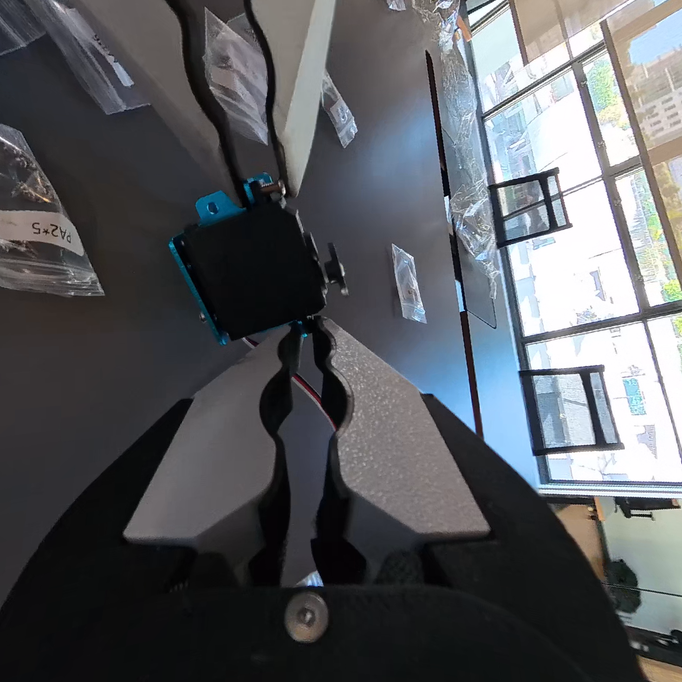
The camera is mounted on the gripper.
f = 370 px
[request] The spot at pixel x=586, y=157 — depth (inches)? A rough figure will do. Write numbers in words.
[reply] one hundred thirty-five inches
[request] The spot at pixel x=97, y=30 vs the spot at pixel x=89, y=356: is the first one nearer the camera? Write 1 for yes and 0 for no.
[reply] 1
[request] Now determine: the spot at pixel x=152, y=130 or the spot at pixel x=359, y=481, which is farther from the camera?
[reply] the spot at pixel x=152, y=130
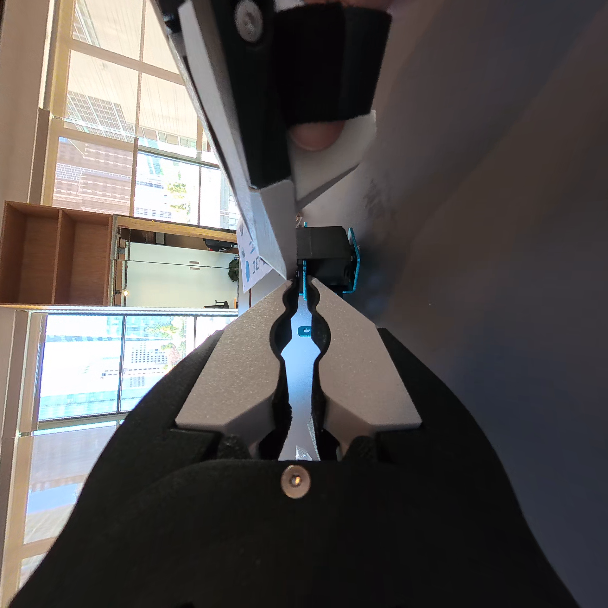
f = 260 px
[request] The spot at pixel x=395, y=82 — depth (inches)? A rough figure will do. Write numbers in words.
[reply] six inches
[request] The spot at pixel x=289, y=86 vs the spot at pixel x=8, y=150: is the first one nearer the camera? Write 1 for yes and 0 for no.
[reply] 1
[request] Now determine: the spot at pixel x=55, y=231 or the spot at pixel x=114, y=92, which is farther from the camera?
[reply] the spot at pixel x=114, y=92
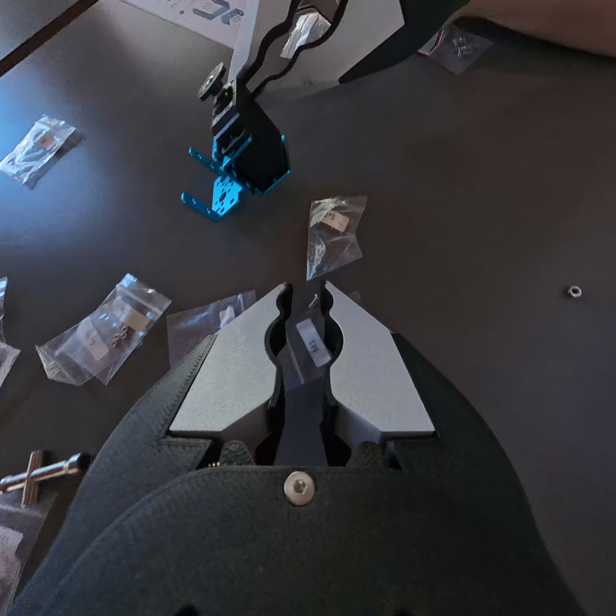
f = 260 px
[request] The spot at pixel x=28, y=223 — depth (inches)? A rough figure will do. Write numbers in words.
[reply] eight inches
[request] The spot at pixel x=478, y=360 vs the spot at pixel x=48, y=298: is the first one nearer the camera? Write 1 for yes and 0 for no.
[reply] 1
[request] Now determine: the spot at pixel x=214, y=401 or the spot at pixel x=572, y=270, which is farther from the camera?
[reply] the spot at pixel x=572, y=270
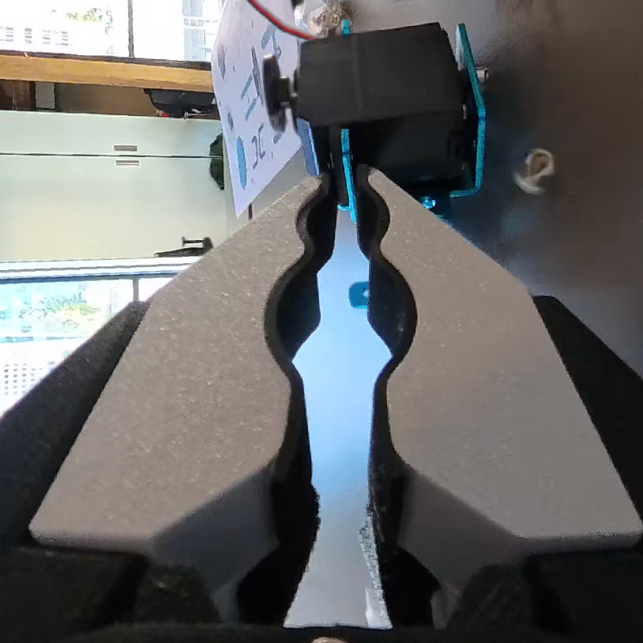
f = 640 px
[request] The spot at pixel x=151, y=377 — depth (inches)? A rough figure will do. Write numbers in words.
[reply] three inches
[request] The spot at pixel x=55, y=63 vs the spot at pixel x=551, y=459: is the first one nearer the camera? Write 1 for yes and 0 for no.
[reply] 0
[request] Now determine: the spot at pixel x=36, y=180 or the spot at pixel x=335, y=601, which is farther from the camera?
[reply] the spot at pixel x=36, y=180
